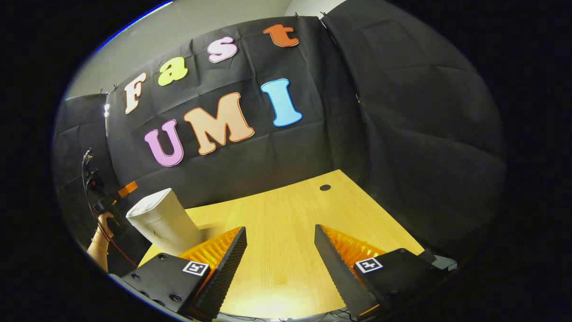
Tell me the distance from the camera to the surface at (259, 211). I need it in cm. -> The depth is 71.5 cm.
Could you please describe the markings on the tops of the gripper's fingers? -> Each finger has a small square black-and-white marker on it.
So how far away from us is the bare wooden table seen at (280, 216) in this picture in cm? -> I'd estimate 63.7 cm.
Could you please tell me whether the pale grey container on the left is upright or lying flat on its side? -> Upright, though tilted in view.
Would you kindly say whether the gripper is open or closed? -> The gripper is open, with a wide gap between its two fingers.
